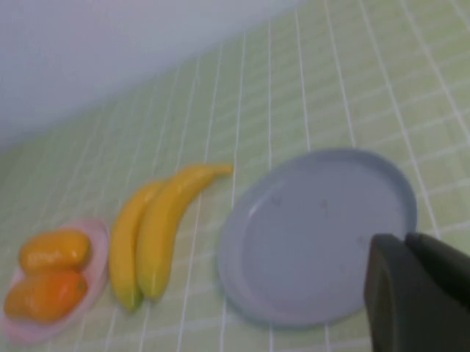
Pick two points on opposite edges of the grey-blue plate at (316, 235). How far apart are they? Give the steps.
Physical size ≈ 19.2 cm
Edge pixels: (253, 321), (370, 152)
Size in the image = √((370 - 253)² + (321 - 152)²) = 206 px
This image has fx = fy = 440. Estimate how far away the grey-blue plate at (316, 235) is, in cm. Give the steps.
Distance = focal length × physical size / size in the image = 440 × 19.2 / 206 = 41.0 cm
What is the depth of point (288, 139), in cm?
53.7
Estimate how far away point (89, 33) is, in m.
0.826
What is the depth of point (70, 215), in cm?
68.9
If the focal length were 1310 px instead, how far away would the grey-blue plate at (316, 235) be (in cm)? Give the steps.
Distance = focal length × physical size / size in the image = 1310 × 19.2 / 206 = 122.1 cm
